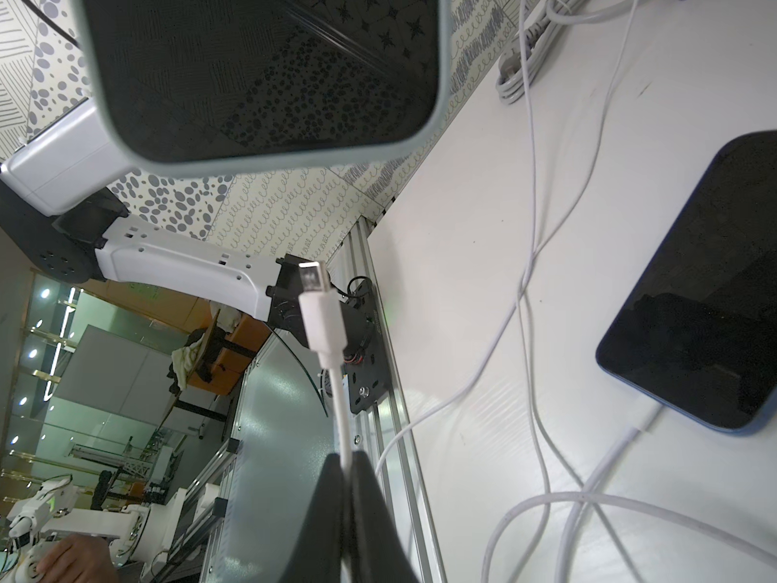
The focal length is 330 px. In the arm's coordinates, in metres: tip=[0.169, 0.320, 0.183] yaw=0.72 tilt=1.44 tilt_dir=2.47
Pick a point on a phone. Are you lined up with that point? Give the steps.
Phone: pixel (705, 341)
Spot straight below the gripper: (628, 574)
Error right in the image ≈ 0.088 m
Error up in the image ≈ 0.072 m
Image right, in the arm's axes = (cos(yaw), sin(yaw)) = (cos(0.72), sin(0.72)) = (0.752, 0.659)
Image up, in the arm's axes = (-sin(yaw), cos(yaw)) = (-0.659, 0.752)
Move = error right × image right + error up × image up = 0.088 × (0.752, 0.659) + 0.072 × (-0.659, 0.752) = (0.019, 0.112) m
Goal = tip + move = (0.169, 0.320) + (0.019, 0.112) = (0.188, 0.432) m
Length of the move = √(0.019² + 0.112²) = 0.114 m
Lined up (within 0.02 m)? 0.114 ≥ 0.02, so no
